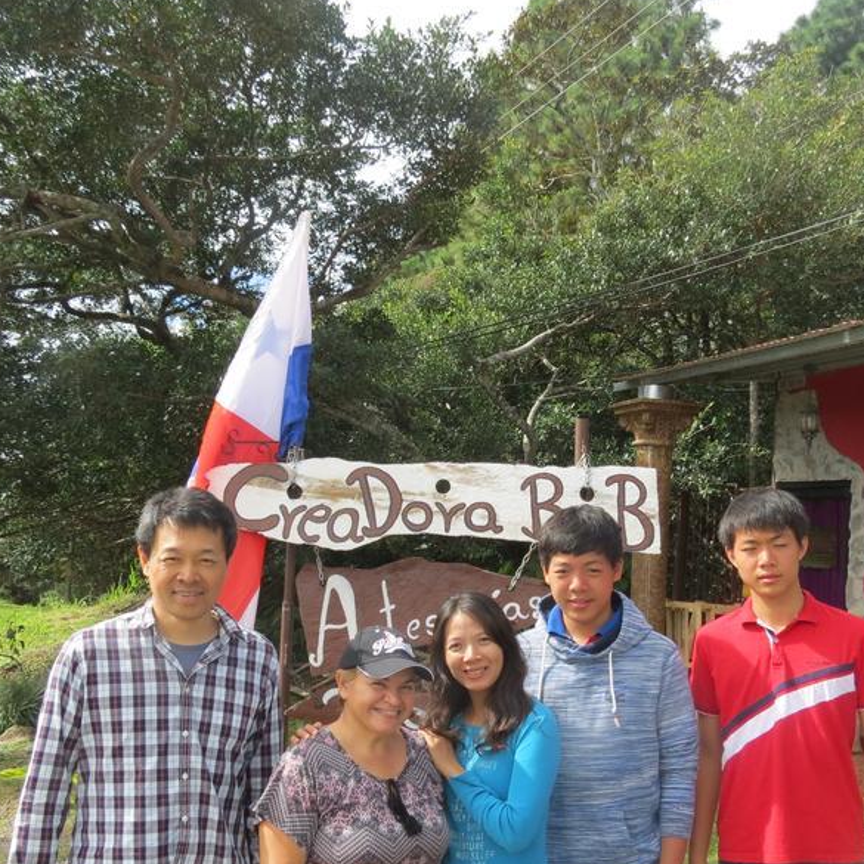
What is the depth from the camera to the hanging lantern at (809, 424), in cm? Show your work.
Edge pixels: (809, 399), (809, 444)
True size across the view: about 34.2 cm
Size in the image = 444 - 399 = 45 px
Focal length: about 980 px
Distance from the camera = focal length * true size / size in the image = 980 * 34.2 / 45 = 744.8 cm
